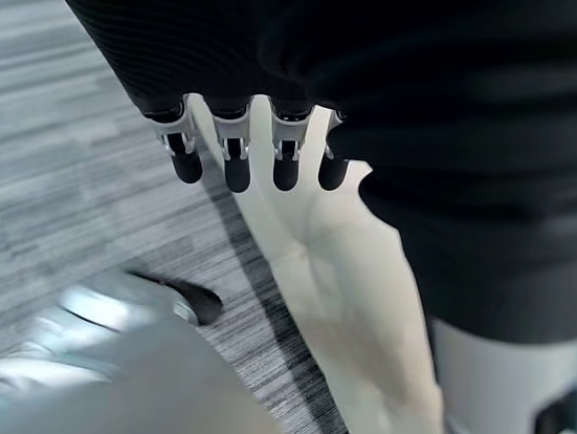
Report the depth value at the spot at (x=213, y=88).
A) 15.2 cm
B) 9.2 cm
B
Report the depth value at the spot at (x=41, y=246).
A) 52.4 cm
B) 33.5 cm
A
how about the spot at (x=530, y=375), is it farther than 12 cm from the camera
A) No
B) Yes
A
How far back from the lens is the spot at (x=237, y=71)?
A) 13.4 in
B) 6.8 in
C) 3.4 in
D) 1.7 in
C
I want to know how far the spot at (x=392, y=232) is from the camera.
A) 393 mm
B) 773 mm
A
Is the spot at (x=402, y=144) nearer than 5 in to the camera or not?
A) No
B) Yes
B
